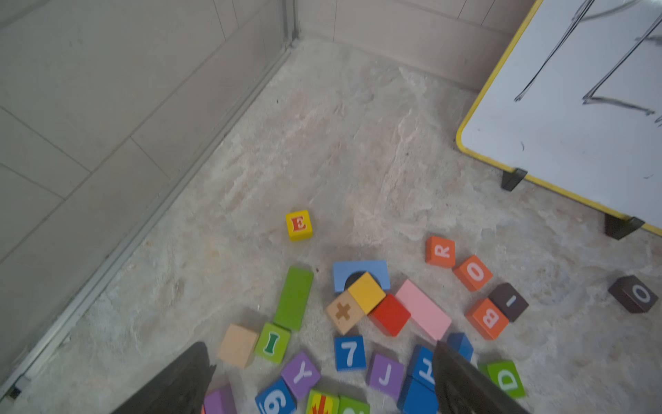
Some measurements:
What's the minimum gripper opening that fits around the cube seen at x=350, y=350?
1.1 in.
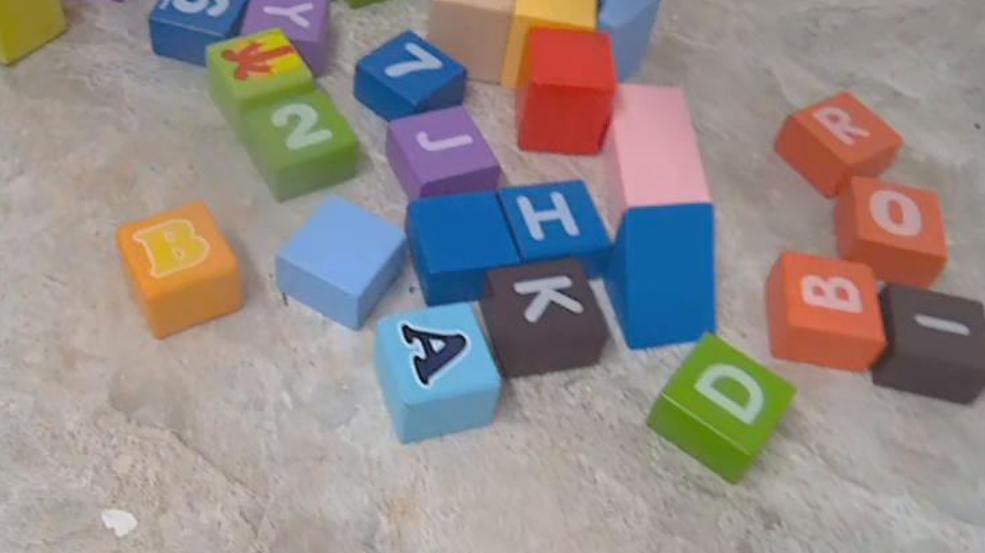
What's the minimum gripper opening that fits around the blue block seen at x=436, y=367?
1.3 in.
